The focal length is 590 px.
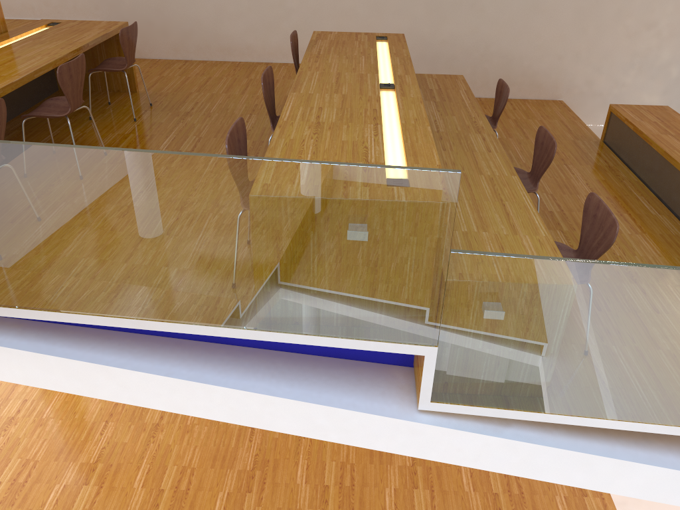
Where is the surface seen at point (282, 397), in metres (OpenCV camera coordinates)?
(-0.25, 0.63, 2.60)

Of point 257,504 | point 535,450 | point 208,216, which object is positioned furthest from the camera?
point 257,504

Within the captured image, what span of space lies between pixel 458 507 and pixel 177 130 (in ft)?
12.3

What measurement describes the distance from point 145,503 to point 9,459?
4.60ft

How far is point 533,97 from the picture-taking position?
6.56 meters

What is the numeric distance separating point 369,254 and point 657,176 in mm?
3257

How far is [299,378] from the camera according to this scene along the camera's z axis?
2710 millimetres

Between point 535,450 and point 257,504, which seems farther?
point 257,504

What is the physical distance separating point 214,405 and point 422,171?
144 centimetres

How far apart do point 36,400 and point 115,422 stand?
912 millimetres

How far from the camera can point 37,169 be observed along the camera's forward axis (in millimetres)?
2202

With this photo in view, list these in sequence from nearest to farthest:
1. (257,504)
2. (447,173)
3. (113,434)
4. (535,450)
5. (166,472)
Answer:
(447,173) → (535,450) → (257,504) → (166,472) → (113,434)

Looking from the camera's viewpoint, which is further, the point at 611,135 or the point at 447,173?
the point at 611,135

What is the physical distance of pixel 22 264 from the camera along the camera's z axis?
2445mm

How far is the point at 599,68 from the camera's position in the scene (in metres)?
6.37

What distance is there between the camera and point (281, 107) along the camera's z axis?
200 inches

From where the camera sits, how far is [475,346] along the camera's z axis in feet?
7.85

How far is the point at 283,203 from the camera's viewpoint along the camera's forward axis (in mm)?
2158

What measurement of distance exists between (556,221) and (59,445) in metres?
4.72

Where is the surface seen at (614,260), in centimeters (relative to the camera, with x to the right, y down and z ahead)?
(169, 3, 363)

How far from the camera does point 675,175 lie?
13.8 feet

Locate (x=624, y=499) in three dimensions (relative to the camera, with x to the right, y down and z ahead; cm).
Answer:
(235, 202, 487)
